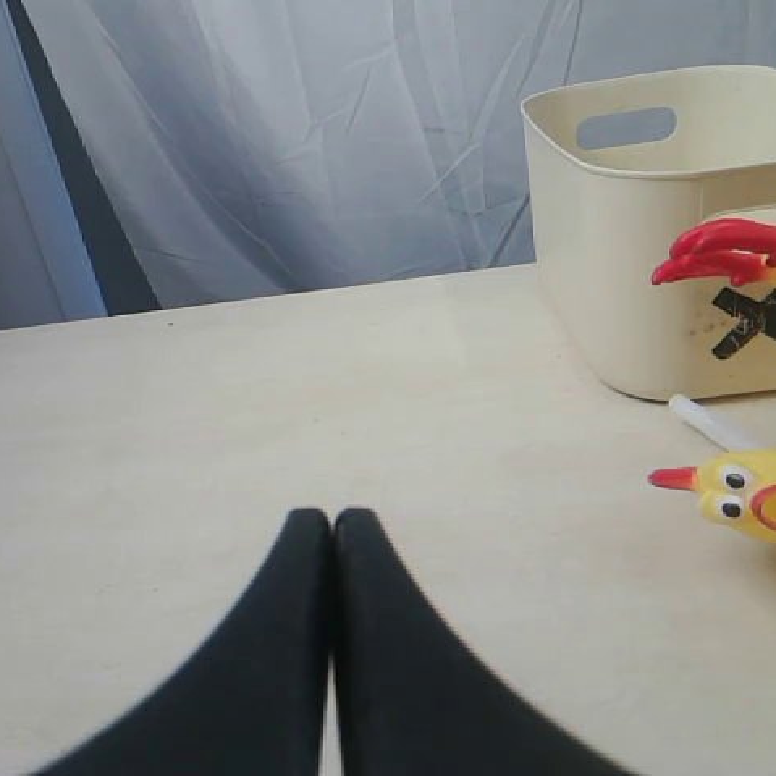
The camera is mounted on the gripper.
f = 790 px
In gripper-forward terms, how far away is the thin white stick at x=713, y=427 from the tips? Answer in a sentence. Along the tool axis, the thin white stick at x=713, y=427 sits beyond the tool tip by 29.9 cm.
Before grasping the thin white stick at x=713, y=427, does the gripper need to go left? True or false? false
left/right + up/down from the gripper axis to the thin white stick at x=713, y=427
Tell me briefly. You'd move 21.2 cm to the right and 12.2 cm down.
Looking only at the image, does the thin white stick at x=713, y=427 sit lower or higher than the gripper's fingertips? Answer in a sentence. In the image, the thin white stick at x=713, y=427 appears higher than the gripper's fingertips.
